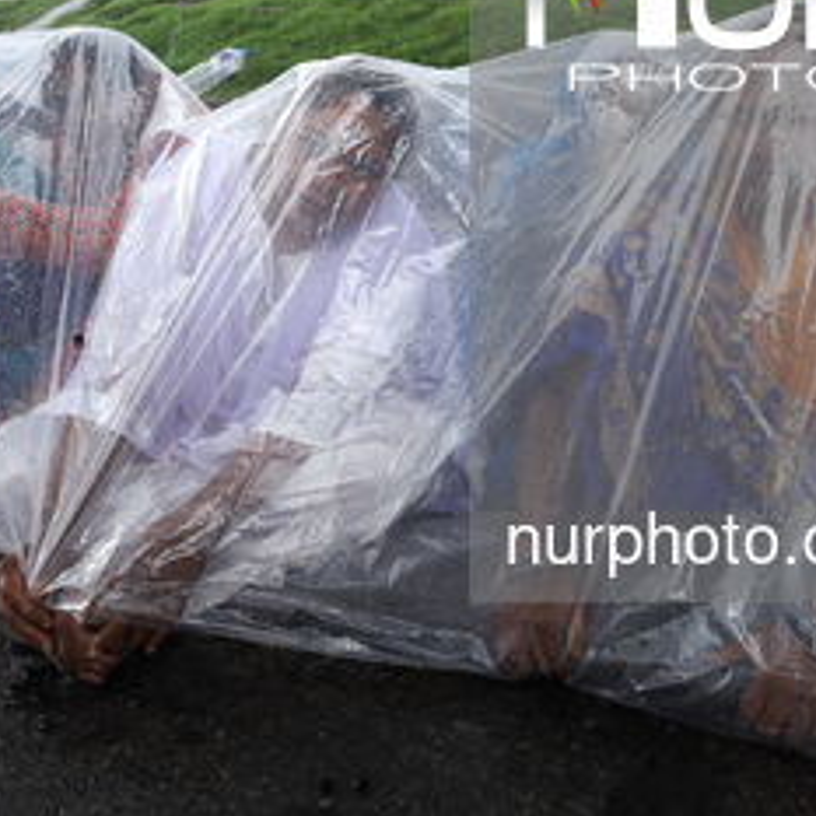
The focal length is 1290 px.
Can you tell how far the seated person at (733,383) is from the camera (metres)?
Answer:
1.71 metres
